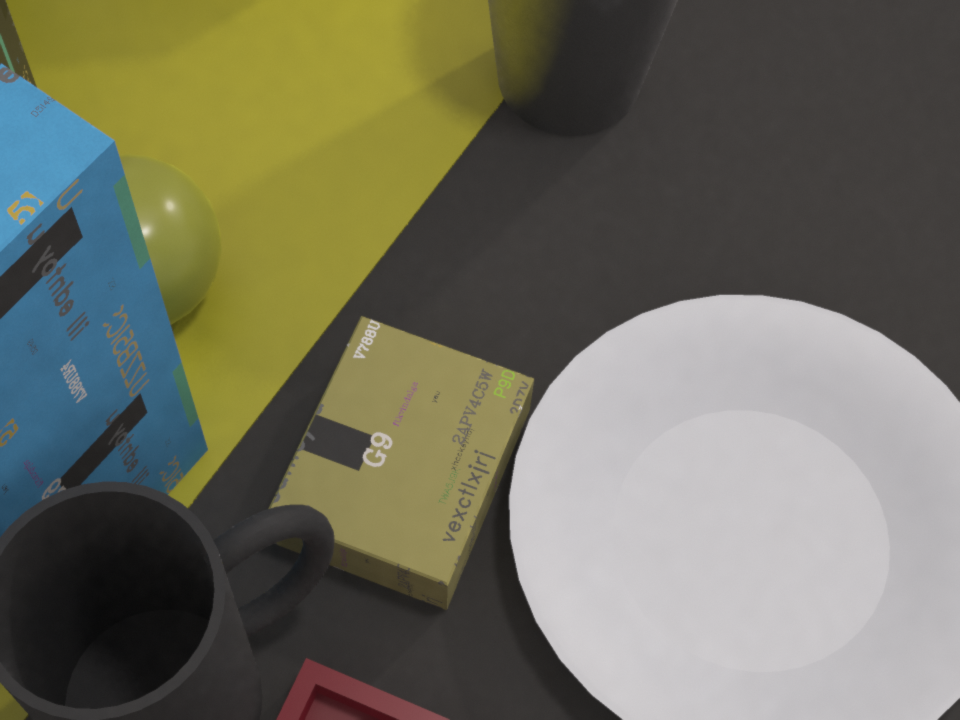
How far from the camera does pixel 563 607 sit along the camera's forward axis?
0.54 m

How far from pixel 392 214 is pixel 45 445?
200 millimetres

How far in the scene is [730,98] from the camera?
65.3 cm

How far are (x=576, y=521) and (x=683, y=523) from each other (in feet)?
0.13

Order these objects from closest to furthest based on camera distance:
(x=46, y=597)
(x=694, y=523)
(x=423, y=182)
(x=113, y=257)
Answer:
(x=113, y=257) → (x=46, y=597) → (x=694, y=523) → (x=423, y=182)

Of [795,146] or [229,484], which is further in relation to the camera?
[795,146]

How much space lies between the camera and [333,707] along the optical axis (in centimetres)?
53.4

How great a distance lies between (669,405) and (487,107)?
0.489ft

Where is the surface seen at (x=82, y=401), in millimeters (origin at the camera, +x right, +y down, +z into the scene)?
(-116, 12, 468)

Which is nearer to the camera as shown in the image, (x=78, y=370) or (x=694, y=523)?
(x=78, y=370)

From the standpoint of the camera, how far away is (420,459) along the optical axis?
548 mm

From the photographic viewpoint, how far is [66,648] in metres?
0.52

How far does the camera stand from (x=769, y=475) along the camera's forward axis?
1.887 feet

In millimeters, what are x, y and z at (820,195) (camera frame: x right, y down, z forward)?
(134, -65, 634)

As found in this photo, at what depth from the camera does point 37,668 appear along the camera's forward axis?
493mm

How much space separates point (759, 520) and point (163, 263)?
226mm

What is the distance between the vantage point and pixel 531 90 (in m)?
0.62
